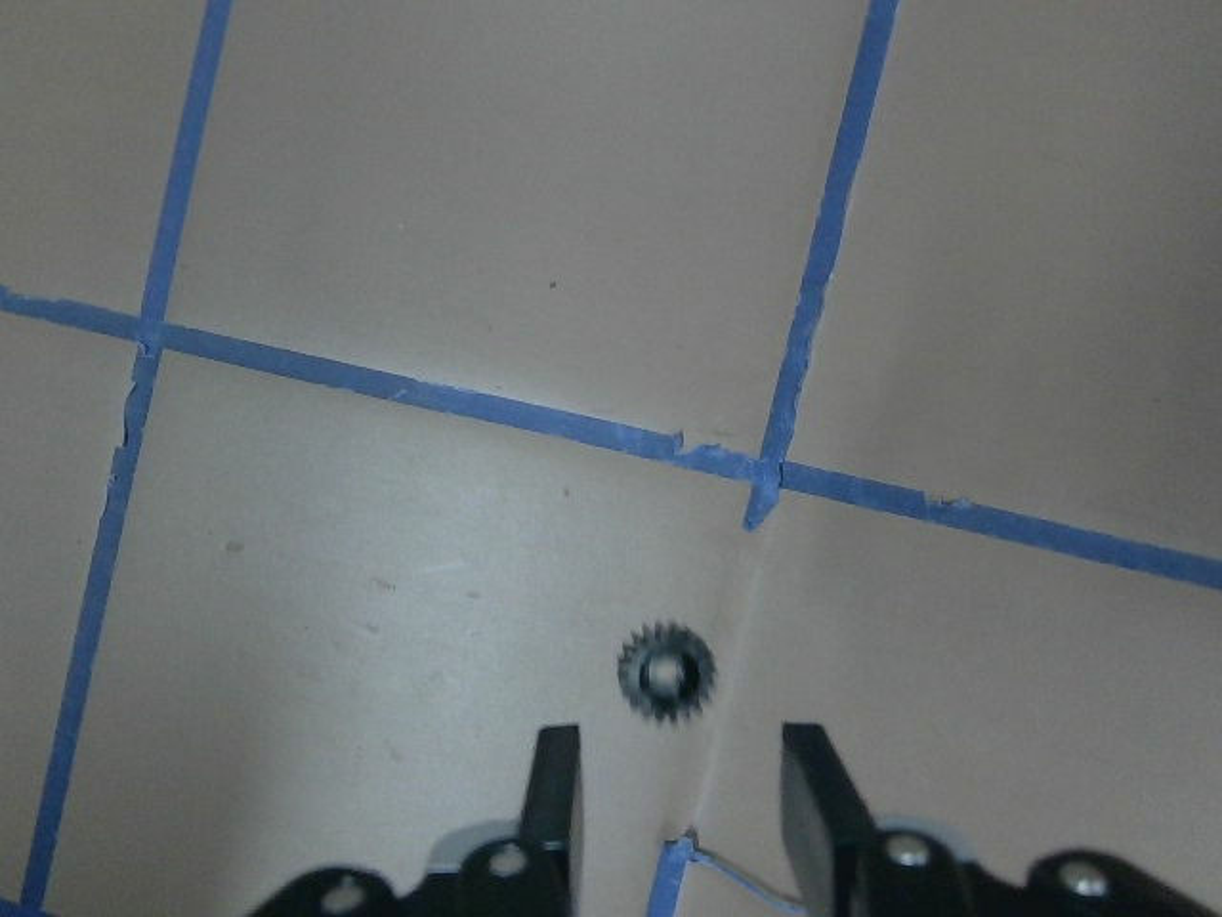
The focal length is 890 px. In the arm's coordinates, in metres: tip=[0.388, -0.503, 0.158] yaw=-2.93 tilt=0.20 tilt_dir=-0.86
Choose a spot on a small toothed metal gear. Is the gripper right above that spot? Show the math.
Small toothed metal gear: pixel (669, 673)
Spot straight below the gripper: (694, 643)
Gap right in the picture ≈ -0.010 m
Gap up in the picture ≈ -0.011 m
Picture right, in the arm's axes = (cos(yaw), sin(yaw)) = (cos(-2.93), sin(-2.93)) = (-0.978, -0.210)
Picture up, in the arm's axes = (-sin(yaw), cos(yaw)) = (0.210, -0.978)
Move = gap right × picture right + gap up × picture up = -0.010 × (-0.978, -0.210) + (-0.011) × (0.210, -0.978) = (0.007, 0.013) m
Target = tip + move = (0.388, -0.503) + (0.007, 0.013) = (0.395, -0.490) m
Length of the move = √(0.007² + 0.013²) = 0.015 m
Lined up (within 0.02 m)? 0.015 < 0.02, so yes
